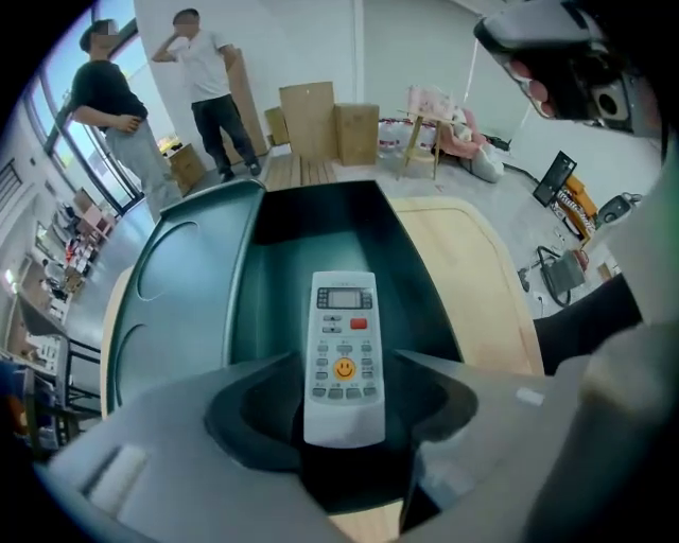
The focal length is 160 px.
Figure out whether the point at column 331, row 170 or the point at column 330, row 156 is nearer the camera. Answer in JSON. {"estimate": "point at column 331, row 170"}
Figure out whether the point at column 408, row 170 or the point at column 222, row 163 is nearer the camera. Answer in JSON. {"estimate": "point at column 222, row 163"}
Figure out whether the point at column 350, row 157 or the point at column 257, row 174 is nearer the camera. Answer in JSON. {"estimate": "point at column 257, row 174"}
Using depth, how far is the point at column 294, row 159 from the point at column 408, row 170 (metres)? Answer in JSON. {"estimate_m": 1.36}
